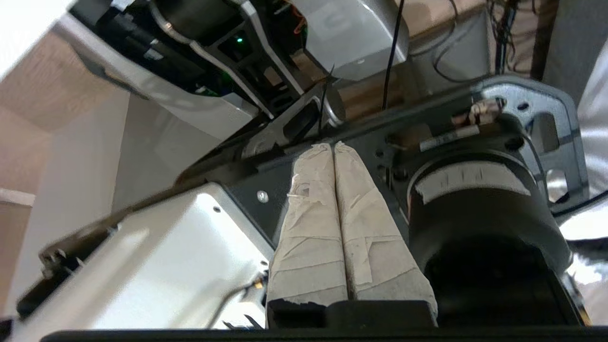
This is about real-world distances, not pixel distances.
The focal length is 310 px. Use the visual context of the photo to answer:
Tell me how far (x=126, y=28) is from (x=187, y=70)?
13.6 cm

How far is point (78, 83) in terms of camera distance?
0.992 metres

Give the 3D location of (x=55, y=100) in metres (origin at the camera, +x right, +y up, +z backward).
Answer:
(-0.844, 0.266, -1.058)

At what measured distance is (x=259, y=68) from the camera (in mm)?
690

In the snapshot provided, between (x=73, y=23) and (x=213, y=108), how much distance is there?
321 mm

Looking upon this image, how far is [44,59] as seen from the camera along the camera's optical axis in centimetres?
88.4

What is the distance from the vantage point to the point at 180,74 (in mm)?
668

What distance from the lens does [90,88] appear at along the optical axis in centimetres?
102.0

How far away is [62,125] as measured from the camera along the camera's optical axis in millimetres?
1195

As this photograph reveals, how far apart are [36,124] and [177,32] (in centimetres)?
98.1

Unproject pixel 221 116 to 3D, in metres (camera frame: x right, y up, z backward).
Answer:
(-0.215, 0.158, -0.807)

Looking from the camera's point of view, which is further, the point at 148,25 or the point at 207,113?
the point at 207,113

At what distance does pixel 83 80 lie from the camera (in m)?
0.982

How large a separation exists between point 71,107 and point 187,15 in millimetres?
827

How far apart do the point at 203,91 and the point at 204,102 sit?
0.033 meters

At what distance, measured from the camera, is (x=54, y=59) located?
0.888m

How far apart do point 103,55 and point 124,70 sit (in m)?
0.044

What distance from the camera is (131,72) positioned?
0.617 metres

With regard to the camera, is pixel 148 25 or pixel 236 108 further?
pixel 236 108

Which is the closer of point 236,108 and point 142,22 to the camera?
point 142,22

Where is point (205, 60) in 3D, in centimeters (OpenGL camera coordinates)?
(-20.8, 24.8, -65.4)
